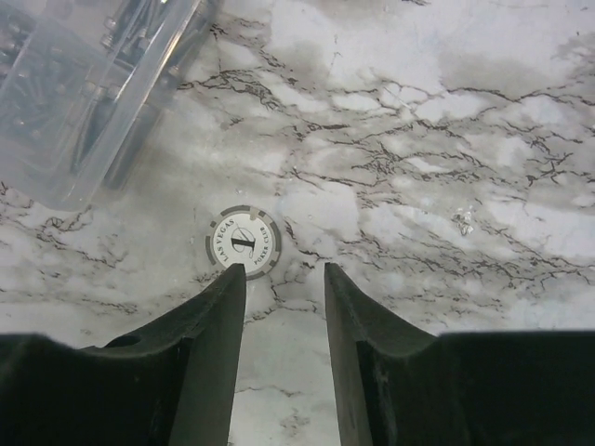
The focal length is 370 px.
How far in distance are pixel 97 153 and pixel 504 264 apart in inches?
8.03

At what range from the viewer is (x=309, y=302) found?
196 mm

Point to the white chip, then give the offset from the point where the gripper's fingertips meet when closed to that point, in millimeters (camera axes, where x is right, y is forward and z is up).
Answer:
[243, 243], offset (-24, 46, 10)

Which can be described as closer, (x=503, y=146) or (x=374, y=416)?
(x=374, y=416)

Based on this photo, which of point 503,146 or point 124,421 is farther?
point 503,146

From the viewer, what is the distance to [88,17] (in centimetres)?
18.5

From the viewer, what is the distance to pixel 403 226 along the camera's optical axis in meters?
0.19

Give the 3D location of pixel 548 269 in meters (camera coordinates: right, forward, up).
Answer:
(0.131, 0.191, -0.024)

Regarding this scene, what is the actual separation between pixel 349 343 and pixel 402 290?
12.7cm

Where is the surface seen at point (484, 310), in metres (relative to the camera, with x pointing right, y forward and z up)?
(0.099, 0.193, -0.046)

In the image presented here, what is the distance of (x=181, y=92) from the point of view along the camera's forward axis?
0.19 m

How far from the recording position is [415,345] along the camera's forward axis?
0.226 ft

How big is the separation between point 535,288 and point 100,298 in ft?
0.77

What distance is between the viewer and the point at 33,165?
192mm

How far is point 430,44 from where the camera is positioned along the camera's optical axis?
0.610 ft

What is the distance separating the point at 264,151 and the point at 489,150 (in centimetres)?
11.7

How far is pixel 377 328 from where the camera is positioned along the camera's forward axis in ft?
0.27
